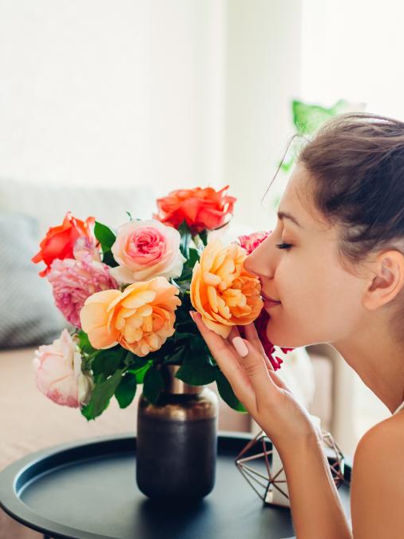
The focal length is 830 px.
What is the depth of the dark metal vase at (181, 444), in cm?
118.9
